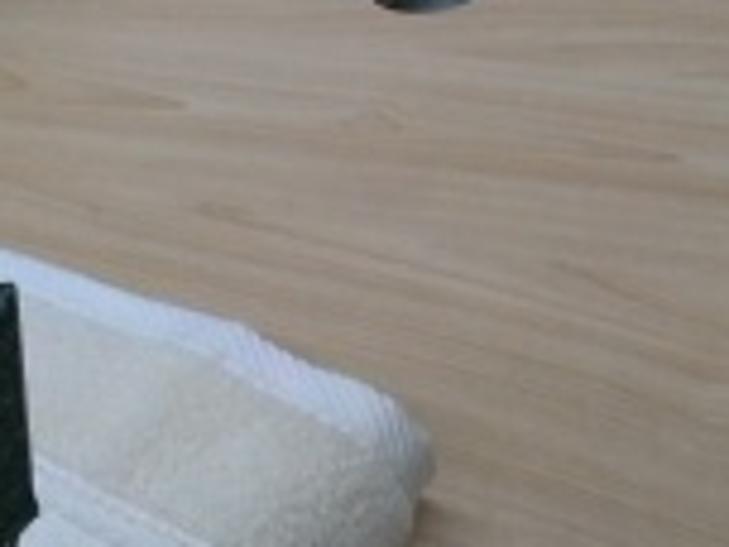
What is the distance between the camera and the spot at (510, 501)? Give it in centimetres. Depth: 24.4cm.
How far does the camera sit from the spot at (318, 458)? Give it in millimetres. Its depth is about 212mm.
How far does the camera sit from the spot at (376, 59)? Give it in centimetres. Its depth is about 39.2cm.
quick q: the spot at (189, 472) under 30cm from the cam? yes
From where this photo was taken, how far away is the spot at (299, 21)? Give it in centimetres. Depth: 41.9cm.
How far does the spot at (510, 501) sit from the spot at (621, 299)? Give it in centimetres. Close to 7.3cm.
